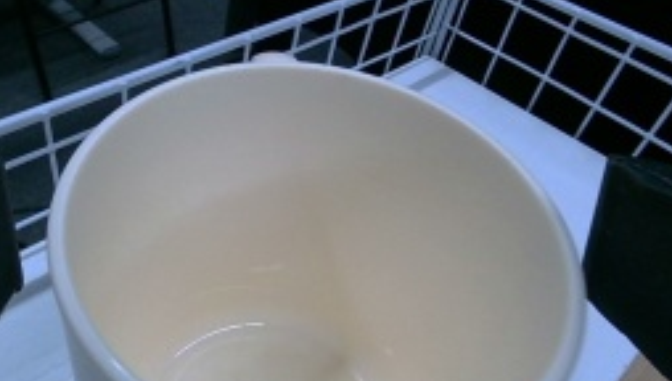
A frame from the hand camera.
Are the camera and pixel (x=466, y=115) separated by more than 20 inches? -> no
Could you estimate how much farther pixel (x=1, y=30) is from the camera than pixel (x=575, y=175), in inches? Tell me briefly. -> Pixel (x=1, y=30) sits 56.9 inches further back.
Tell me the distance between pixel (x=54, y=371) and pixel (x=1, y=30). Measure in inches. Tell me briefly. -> About 76.0 inches apart.
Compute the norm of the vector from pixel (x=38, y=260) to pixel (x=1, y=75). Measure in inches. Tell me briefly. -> I get 66.1 inches.
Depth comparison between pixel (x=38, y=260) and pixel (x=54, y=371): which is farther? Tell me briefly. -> That would be pixel (x=38, y=260).
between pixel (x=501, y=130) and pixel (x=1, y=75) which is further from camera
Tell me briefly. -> The farther one is pixel (x=1, y=75).
